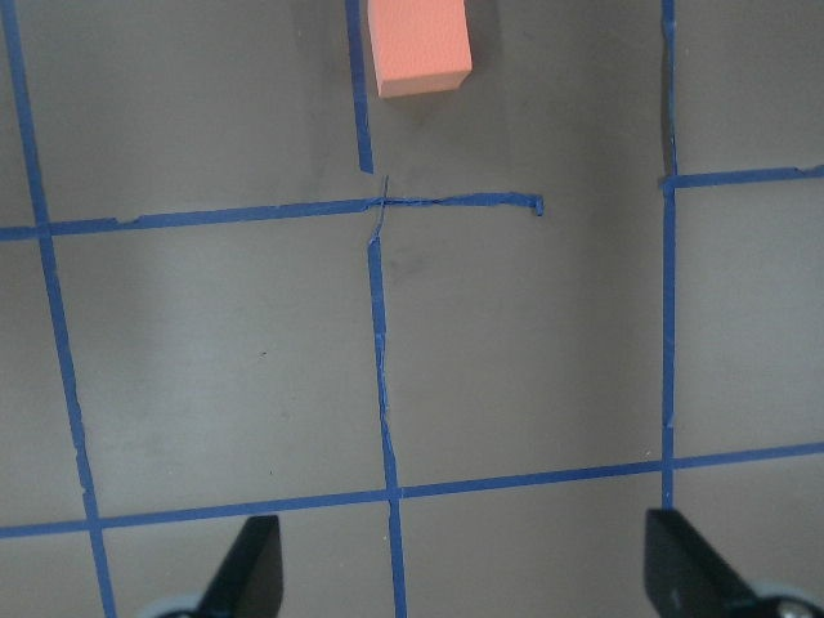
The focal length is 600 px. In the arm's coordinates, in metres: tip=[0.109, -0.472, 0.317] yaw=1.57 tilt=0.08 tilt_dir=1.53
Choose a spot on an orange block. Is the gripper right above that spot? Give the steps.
Orange block: at (421, 52)
Going straight down, the gripper lands at: (400, 340)
Gap right in the image ~ 0.015 m
Gap up in the image ~ 0.200 m
Image right, in the arm's axes = (cos(yaw), sin(yaw)) = (cos(1.57), sin(1.57)) = (0.001, 1.000)
Image up, in the arm's axes = (-sin(yaw), cos(yaw)) = (-1.000, 0.001)
Move = gap right * image right + gap up * image up = 0.015 * (0.001, 1.000) + 0.200 * (-1.000, 0.001) = (-0.200, 0.015) m
New position = tip + move = (0.109, -0.472) + (-0.200, 0.015) = (-0.091, -0.457) m
Length of the move = sqrt((-0.200)**2 + 0.015**2) = 0.201 m
Lined up (within 0.02 m)? 0.201 >= 0.02, so no
